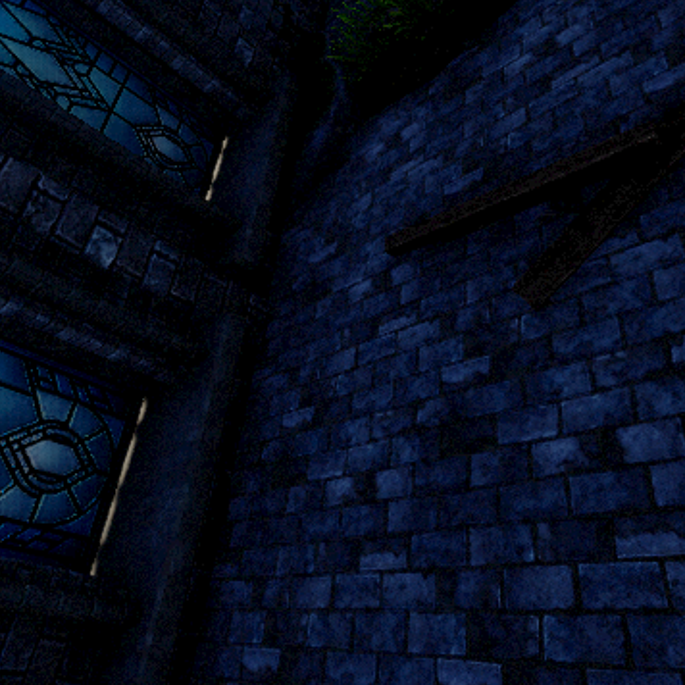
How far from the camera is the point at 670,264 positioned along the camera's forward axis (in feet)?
9.88

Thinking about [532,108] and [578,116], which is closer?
[578,116]

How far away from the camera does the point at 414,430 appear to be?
3823mm

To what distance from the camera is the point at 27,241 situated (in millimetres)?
4246

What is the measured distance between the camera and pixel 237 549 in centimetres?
460

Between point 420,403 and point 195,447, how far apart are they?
162 cm

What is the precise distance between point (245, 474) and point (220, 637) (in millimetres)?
1062

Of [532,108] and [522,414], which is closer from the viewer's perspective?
[522,414]

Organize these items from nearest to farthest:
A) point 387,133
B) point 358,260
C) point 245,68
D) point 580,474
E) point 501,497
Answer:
point 580,474
point 501,497
point 358,260
point 387,133
point 245,68

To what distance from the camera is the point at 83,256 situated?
450 cm

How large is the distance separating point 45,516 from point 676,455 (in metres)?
3.84

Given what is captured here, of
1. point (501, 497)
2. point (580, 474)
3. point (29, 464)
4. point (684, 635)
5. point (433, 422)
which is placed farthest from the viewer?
point (29, 464)

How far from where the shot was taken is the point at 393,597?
3.49m

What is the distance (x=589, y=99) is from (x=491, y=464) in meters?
2.40

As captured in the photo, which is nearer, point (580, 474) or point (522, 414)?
point (580, 474)

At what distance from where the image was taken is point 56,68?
5142mm

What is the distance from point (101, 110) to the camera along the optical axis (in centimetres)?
537

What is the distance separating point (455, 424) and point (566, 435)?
2.26 feet

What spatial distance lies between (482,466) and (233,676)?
210cm

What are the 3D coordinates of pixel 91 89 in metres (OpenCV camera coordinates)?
(-2.29, -2.32, 5.35)

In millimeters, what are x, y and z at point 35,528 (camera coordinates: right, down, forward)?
(-2013, 1178, 4296)

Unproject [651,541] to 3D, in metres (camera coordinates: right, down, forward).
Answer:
(1.27, 0.79, 2.66)

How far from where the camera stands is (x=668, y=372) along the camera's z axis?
2839mm
